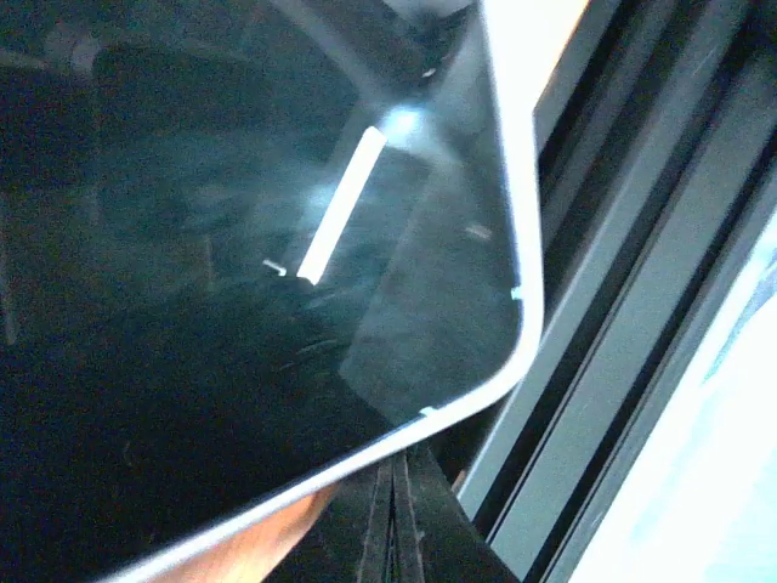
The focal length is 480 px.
TCP correction for the grey metal rail at (x=656, y=279) (centimeters; count right and up as positive): 6.4, 2.7
the phone at (x=243, y=304) L-R distance from jaws (centimeters; positive means right): -2.9
hand-cam up/down offset from the gripper axis to the phone at (x=243, y=304) (centimeters; use signs: + is up): 3.1
